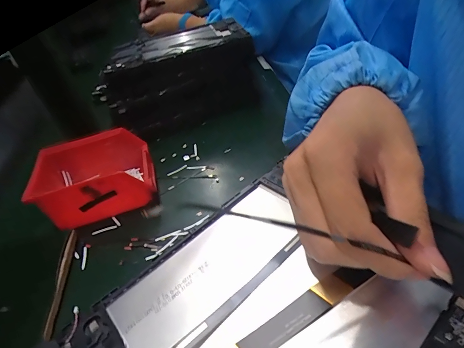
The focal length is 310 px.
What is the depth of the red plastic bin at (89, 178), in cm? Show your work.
Edge pixels: (21, 200), (153, 162)
Actual size ≈ 18.6 cm
Size in pixels = √((153 − 21)² + (200 − 162)²) = 137 px
Distance from the camera = focal length × actual size ÷ size in pixels = 310 × 18.6 ÷ 137 = 42.1 cm
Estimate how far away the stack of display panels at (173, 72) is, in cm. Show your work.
Edge pixels: (93, 98), (253, 45)
Actual size ≈ 30.6 cm
Size in pixels = √((253 − 93)² + (98 − 45)²) = 169 px
Distance from the camera = focal length × actual size ÷ size in pixels = 310 × 30.6 ÷ 169 = 56.1 cm
